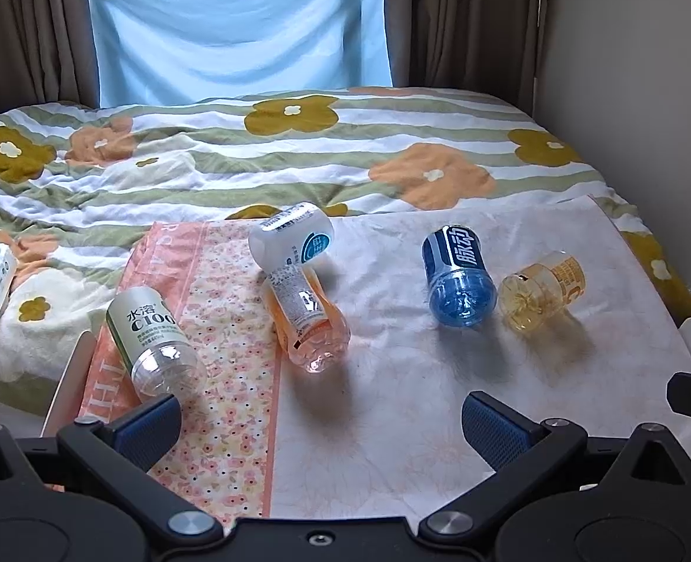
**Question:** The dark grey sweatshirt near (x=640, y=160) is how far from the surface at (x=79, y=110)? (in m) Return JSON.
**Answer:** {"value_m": null}

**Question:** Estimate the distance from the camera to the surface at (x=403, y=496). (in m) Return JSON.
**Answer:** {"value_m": 0.302}

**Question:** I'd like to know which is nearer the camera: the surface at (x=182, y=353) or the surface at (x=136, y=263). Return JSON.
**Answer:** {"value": "surface at (x=182, y=353)"}

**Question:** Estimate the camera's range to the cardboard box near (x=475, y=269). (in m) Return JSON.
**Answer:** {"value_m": null}

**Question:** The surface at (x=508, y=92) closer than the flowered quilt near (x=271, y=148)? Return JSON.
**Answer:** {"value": false}

